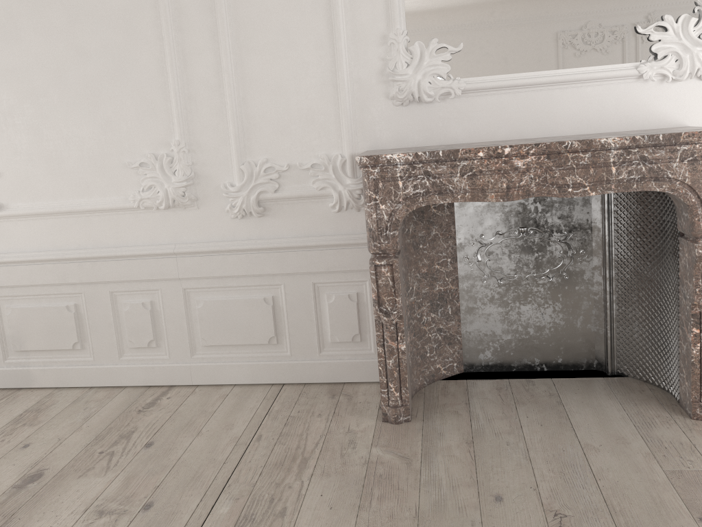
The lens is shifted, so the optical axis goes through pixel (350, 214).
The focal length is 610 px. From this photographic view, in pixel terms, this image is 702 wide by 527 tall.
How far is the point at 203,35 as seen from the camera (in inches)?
122

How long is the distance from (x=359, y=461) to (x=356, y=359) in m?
0.78

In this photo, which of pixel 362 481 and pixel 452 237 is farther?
pixel 452 237

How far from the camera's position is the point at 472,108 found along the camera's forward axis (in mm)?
2980

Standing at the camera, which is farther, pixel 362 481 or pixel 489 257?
pixel 489 257

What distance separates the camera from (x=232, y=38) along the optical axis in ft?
10.1

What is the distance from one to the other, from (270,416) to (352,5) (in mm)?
2056

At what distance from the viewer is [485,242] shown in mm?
3182

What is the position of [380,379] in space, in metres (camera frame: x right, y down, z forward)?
(0.13, 0.76, 2.81)

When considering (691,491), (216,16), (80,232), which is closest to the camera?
(691,491)

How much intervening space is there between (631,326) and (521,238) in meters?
0.68

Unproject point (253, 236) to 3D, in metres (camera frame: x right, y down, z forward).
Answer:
(-0.52, 0.11, 3.24)

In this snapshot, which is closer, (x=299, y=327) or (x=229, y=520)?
(x=229, y=520)

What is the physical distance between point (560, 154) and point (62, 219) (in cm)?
264

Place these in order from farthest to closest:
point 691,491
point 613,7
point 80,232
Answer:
point 80,232 → point 613,7 → point 691,491

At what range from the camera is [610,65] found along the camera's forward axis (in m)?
2.86

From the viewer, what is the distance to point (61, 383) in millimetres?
3521

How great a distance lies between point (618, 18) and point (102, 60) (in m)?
2.59

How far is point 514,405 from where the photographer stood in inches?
113

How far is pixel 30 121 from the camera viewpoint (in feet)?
10.9

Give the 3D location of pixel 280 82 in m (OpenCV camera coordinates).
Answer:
(-0.36, -0.67, 3.09)

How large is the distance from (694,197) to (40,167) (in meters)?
3.24

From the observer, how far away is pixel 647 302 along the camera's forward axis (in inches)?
116
